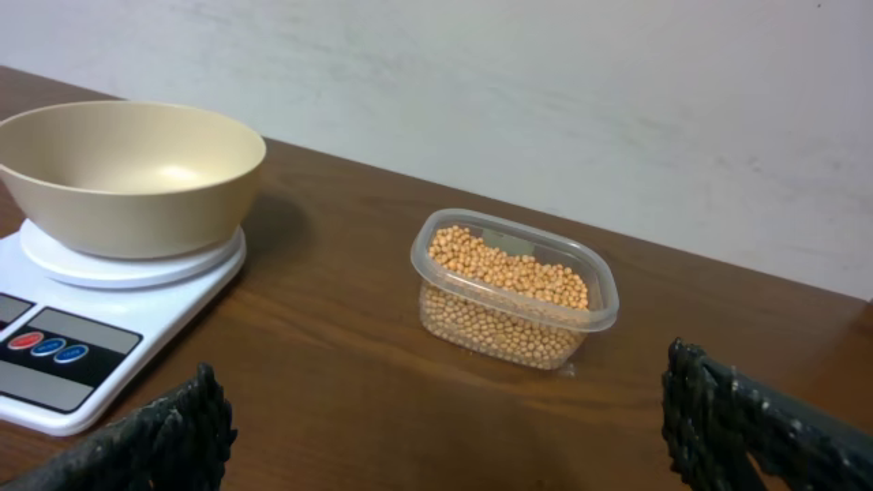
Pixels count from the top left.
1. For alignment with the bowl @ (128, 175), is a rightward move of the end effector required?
No.
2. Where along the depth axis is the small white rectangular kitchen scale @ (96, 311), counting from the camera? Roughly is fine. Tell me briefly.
Looks like 28 centimetres.
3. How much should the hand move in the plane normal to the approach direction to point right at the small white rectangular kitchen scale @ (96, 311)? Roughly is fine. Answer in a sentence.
Move the gripper 21 centimetres to the left and 8 centimetres down.
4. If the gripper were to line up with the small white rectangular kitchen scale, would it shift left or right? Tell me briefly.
Looks like left.
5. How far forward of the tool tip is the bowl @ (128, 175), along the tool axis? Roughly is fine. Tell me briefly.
About 29 centimetres along the axis.
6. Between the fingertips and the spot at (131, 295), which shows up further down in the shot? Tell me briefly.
In the shot, the fingertips appear further down.
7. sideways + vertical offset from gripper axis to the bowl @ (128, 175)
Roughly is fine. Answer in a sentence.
In the tool frame, pointing the fingers straight at the bowl @ (128, 175) calls for a shift of 26 centimetres to the left and 3 centimetres down.
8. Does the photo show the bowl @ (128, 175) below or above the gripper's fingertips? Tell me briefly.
The bowl @ (128, 175) appears above the gripper's fingertips in the photo.
